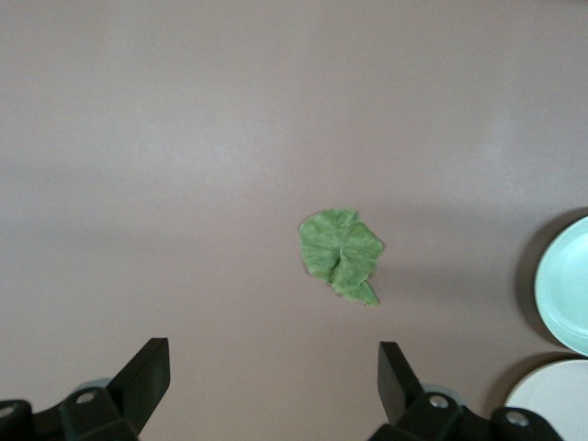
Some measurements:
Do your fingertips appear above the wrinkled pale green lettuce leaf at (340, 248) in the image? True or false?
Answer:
false
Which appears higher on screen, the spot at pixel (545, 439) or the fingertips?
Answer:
the fingertips
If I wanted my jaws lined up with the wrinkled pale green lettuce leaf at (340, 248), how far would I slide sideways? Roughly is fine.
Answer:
7 centimeters to the right
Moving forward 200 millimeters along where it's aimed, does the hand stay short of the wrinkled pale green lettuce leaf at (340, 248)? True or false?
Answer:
true
